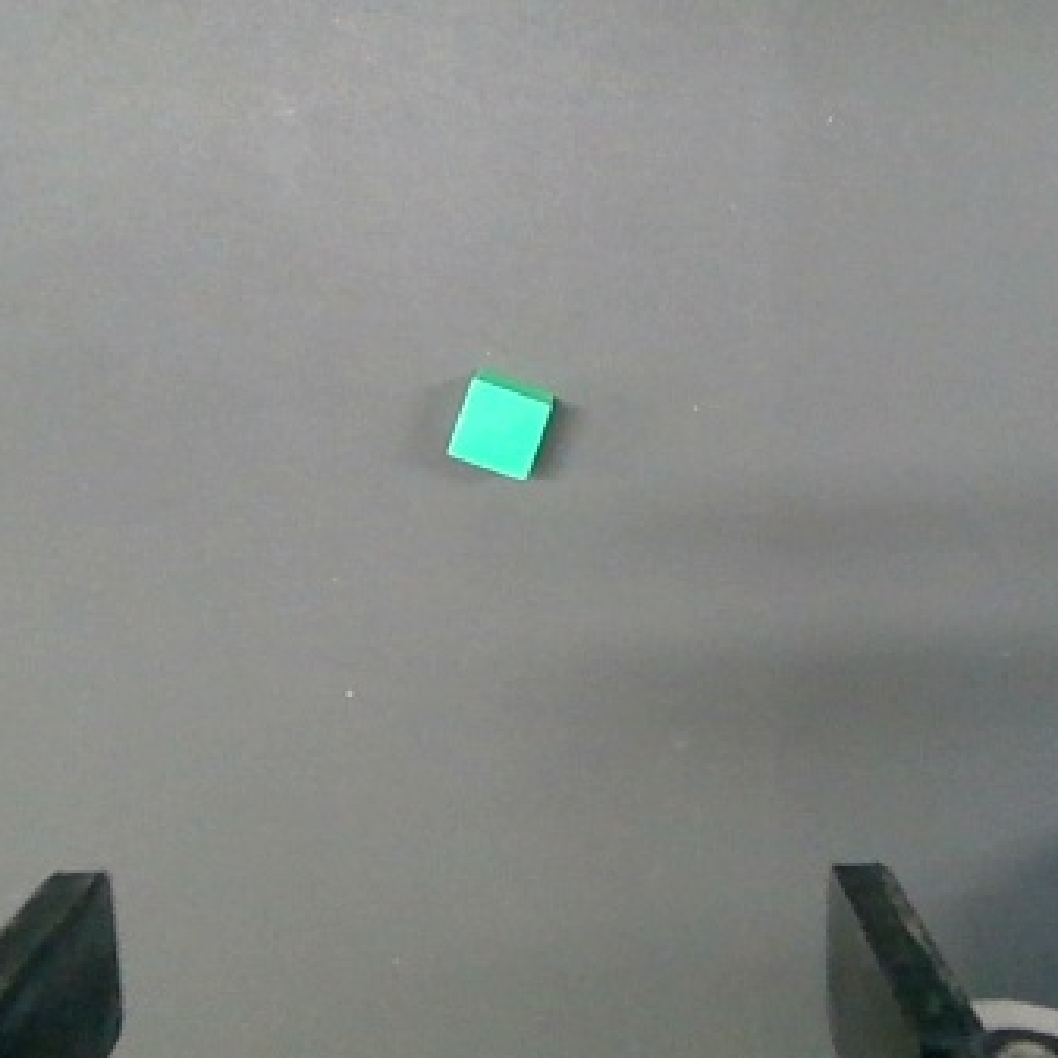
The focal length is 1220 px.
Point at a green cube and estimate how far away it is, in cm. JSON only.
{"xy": [503, 415], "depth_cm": 54.4}
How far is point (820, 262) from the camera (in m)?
0.535
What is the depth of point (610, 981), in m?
0.609
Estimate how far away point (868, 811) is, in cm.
58.5
